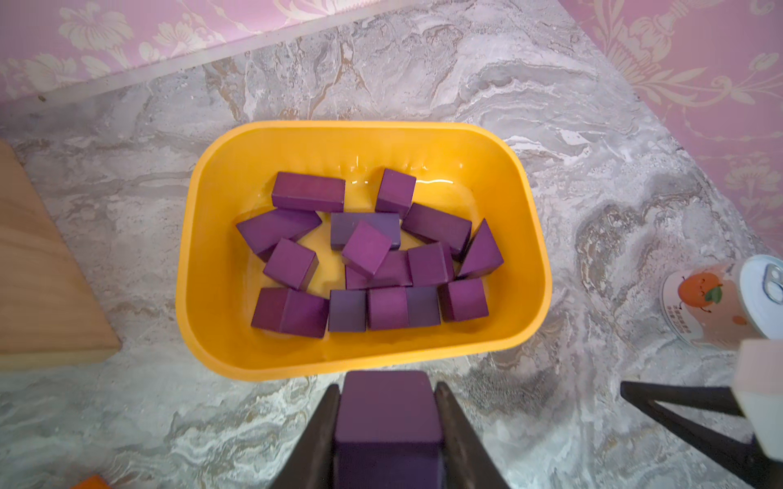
For the purple brick located at <306, 192>, is its width over 2.8 inches? no
What's the physical length of the purple brick located at <306, 192>? approximately 2.3 inches
What's the camera depth reading for the purple brick located at <306, 192>? approximately 9.3 inches
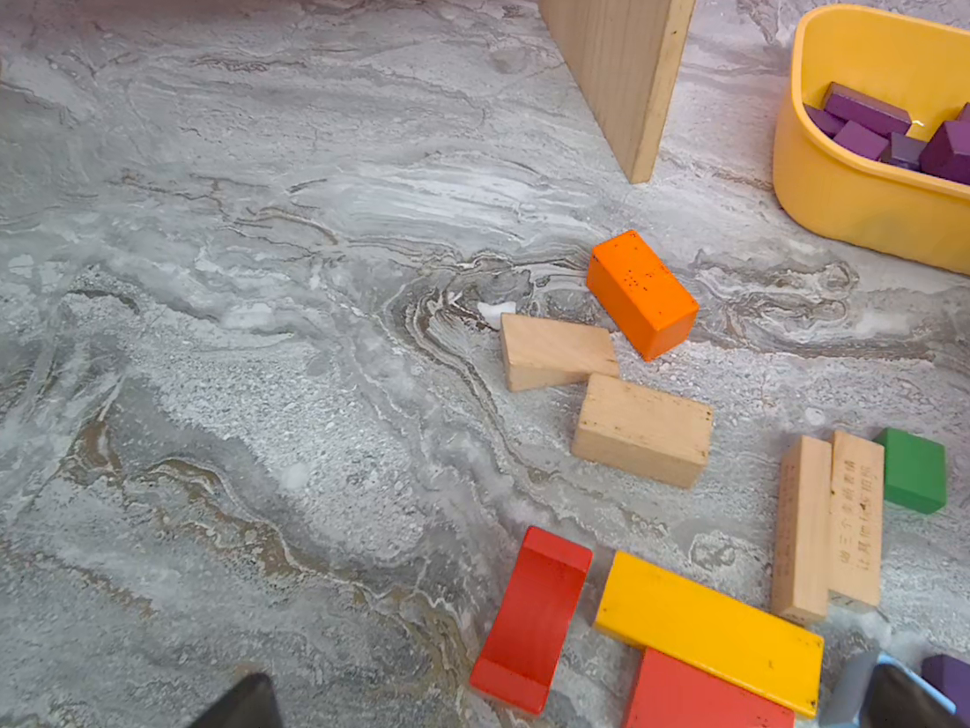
For the orange block located at <647, 300>, is its width over 2 inches? no
What's the physical length of the yellow block located at <659, 612>? approximately 3.6 inches
What's the camera depth reading for the yellow block located at <659, 612>? approximately 9.5 inches
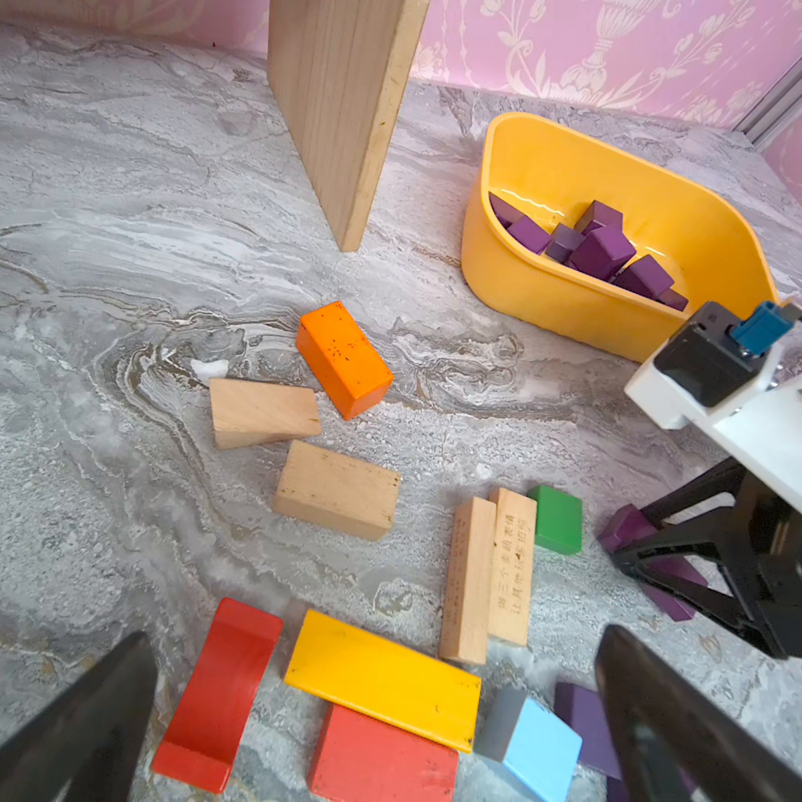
What's the camera depth reading for the orange block located at <353, 374>? approximately 10.2 inches
